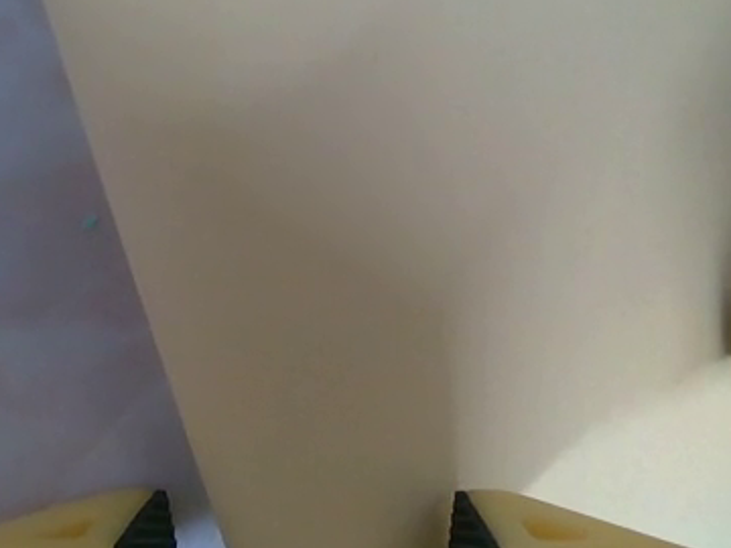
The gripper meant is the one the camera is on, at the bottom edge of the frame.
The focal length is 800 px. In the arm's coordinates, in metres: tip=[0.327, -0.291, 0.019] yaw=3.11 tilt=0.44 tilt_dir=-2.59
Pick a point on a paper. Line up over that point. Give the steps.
Paper: pixel (376, 145)
Where the gripper would land: (294, 505)
Offset right in the picture ≈ 0.010 m
Offset up in the picture ≈ 0.044 m
Picture right, in the arm's axes = (cos(yaw), sin(yaw)) = (cos(3.11), sin(3.11)) = (-1.000, 0.032)
Picture up, in the arm's axes = (-sin(yaw), cos(yaw)) = (-0.032, -1.000)
Move = offset right × picture right + offset up × picture up = 0.010 × (-1.000, 0.032) + 0.044 × (-0.032, -1.000) = (-0.011, -0.044) m
New position = tip + move = (0.327, -0.291) + (-0.011, -0.044) = (0.316, -0.335) m
Distance to move = √((-0.011)² + (-0.044)²) = 0.045 m
Lined up to begin with (within 0.02 m)? 0.045 ≥ 0.02, so no
